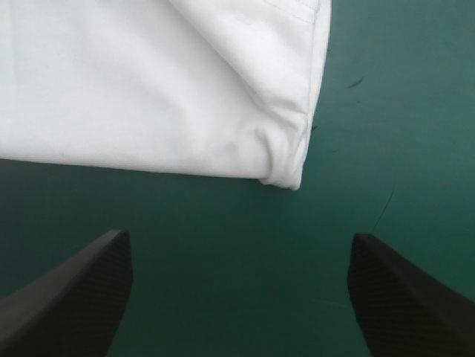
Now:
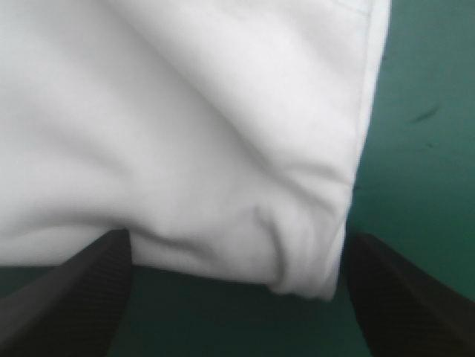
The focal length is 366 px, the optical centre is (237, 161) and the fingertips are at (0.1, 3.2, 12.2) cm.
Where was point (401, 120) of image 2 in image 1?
[340, 87]
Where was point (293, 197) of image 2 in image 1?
[275, 121]
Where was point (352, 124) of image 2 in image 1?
[306, 80]
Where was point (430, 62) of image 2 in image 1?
[356, 52]
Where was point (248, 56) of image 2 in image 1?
[250, 41]
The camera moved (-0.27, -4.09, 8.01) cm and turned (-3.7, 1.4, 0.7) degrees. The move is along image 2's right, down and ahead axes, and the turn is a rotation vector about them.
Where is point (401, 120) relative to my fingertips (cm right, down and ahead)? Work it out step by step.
Same point in image 1: (340, 87)
Lens distortion: small
Without the rotation = (340, 87) rotated by (3.7, -1.4, -0.7) degrees = (331, 61)
Disparity in x = 331 − 401 = -70 px
Pixels from centre = 331 − 237 = 94 px
Depth = (focal length × move right − pixels from centre × move ahead) / disparity = (366 × (-0.27) − 94 × 8.01) / (-70) = (-98.82 − 752.94) / (-70) = -851.76 / (-70) = 12.2 cm
Right of the camera = (x − centre x) × depth / focal length = (401 − 237) × 12.2 / 366 = 5.5 cm
Down from the camera = (y − centre y) × depth / focal length = (120 − 161) × 12.2 / 366 = -1.4 cm
Offset = (right, down, depth) − fingertips = (5.5, -1.4, 12.2) − (0.1, 3.2, 12.2) = (5.4, -4.6, 0.0) cm
If I closed now, would that point be between the fingertips? no
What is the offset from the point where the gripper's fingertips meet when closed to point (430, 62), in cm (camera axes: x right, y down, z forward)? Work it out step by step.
Same point in image 1: (356, 52)
Lens distortion: small
Without the rotation = (356, 52) rotated by (3.7, -1.4, -0.7) degrees = (347, 25)
Disparity in x = 347 − 430 = -83 px
Pixels from centre = 347 − 237 = 110 px
Depth = (focal length × move right − pixels from centre × move ahead) / disparity = (366 × (-0.27) − 110 × 8.01) / (-83) = (-98.82 − 881.1) / (-83) = -979.92 / (-83) = 11.8 cm
Right of the camera = (x − centre x) × depth / focal length = (430 − 237) × 11.8 / 366 = 6.2 cm
Down from the camera = (y − centre y) × depth / focal length = (62 − 161) × 11.8 / 366 = -3.2 cm
Offset = (right, down, depth) − fingertips = (6.2, -3.2, 11.8) − (0.1, 3.2, 12.2) = (6.1, -6.4, -0.4) cm
If I closed now, would that point be between the fingertips? no
